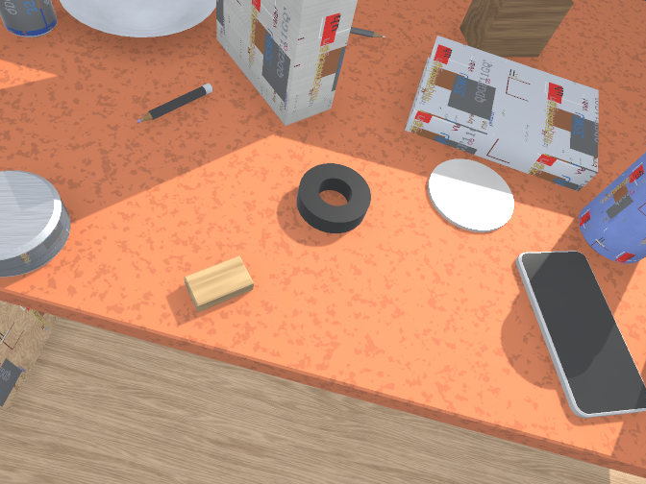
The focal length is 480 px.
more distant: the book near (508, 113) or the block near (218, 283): the book
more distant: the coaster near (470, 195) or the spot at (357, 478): the spot at (357, 478)
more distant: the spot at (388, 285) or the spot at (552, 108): the spot at (552, 108)
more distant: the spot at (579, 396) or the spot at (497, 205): the spot at (497, 205)
